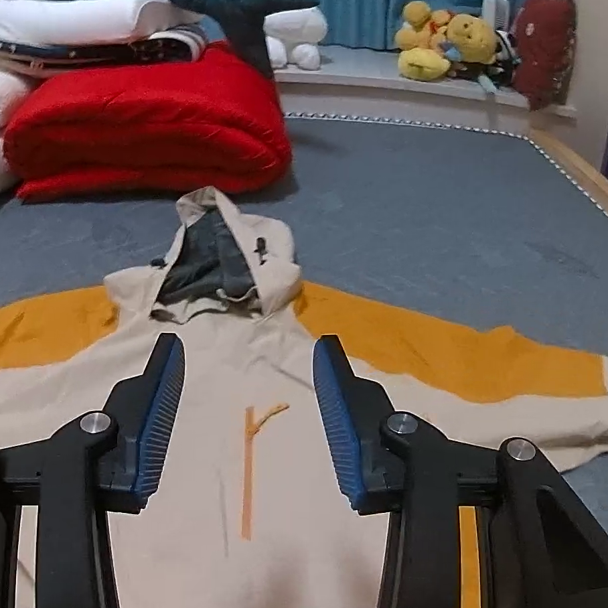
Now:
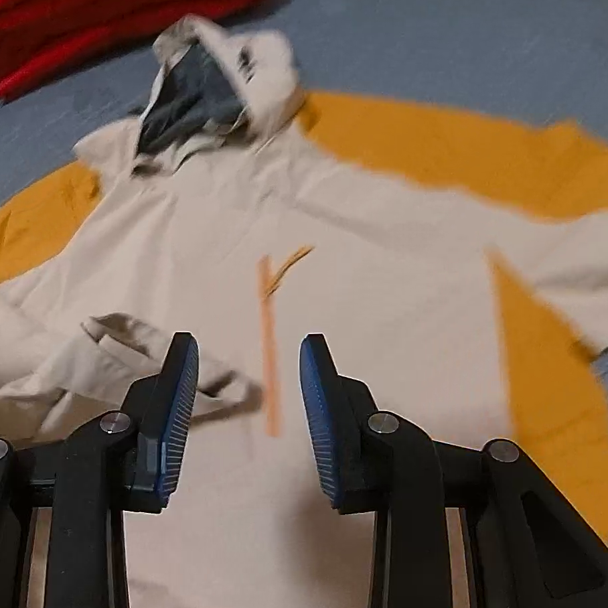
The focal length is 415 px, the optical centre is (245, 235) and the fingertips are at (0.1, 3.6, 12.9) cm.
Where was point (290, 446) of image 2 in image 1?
[259, 549]
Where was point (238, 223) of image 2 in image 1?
[230, 377]
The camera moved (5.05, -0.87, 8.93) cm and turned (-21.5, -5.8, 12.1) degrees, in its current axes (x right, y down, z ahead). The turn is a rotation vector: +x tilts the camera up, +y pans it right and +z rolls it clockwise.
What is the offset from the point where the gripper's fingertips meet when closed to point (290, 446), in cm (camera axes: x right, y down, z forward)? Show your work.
Match in image 1: (259, 549)
Lens distortion: too large to triangulate
Depth by eye ≈ 24.2 cm
Right of the camera ≈ 2.9 cm
Down from the camera ≈ 13.6 cm
Offset = (right, down, depth) − fingertips = (2.9, 13.6, 24.2) − (0.1, 3.6, 12.9) = (2.8, 10.0, 11.3) cm
Between the fingers? no
